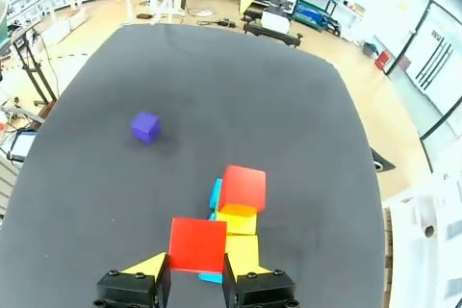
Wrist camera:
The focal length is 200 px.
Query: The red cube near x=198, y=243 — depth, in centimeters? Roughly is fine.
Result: About 11 cm from the camera.
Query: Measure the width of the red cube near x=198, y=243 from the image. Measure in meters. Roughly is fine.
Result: The red cube near x=198, y=243: about 0.03 m.
